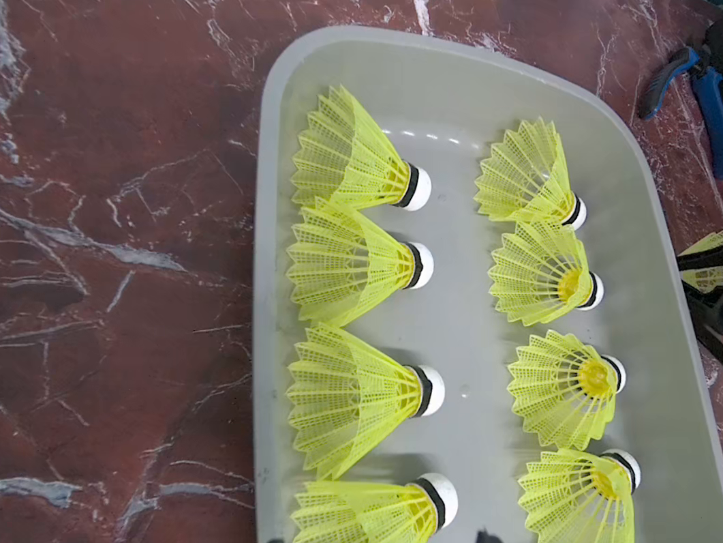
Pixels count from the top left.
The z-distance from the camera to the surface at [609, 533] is 0.233 m.
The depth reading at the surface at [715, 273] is 0.304 m.
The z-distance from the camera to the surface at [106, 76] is 0.255 m.
